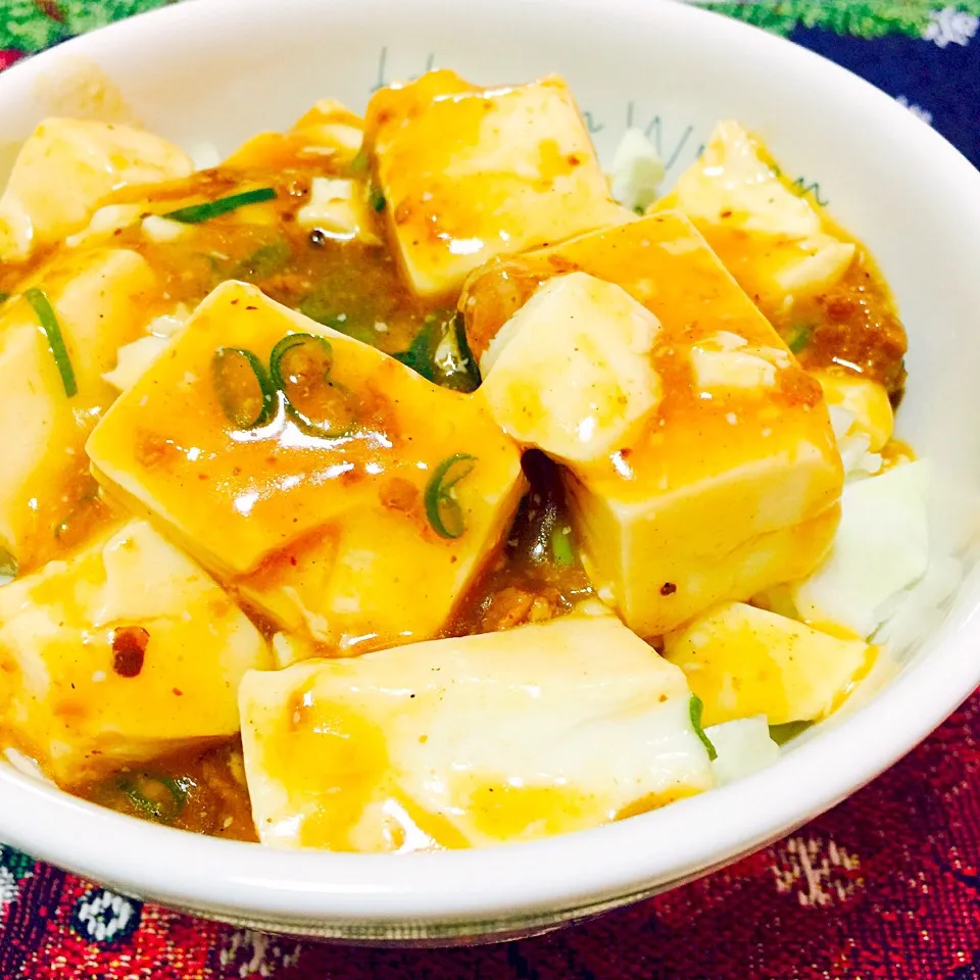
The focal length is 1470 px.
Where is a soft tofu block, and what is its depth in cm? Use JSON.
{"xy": [470, 741], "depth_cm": 13.0}
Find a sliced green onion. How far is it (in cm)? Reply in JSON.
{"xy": [219, 206], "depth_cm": 16.8}
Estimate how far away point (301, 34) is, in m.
0.191
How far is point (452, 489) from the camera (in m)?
0.140
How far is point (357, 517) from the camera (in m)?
0.140
